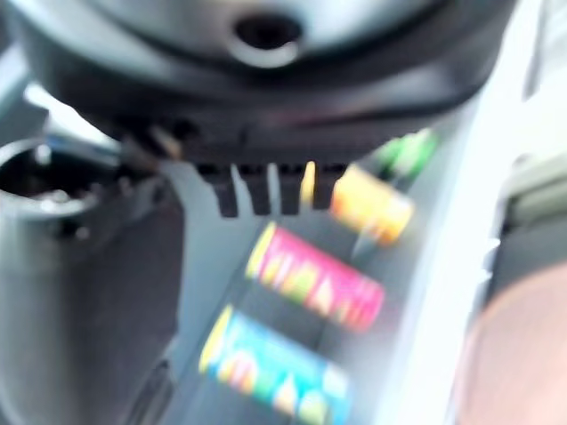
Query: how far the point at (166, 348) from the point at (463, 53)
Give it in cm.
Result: 11.9
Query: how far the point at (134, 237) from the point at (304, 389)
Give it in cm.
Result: 32.1
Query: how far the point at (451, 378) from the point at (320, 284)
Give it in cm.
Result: 16.7
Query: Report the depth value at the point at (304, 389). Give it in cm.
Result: 31.0
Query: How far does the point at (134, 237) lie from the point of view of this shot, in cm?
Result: 7.0
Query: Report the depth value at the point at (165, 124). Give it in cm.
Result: 5.6
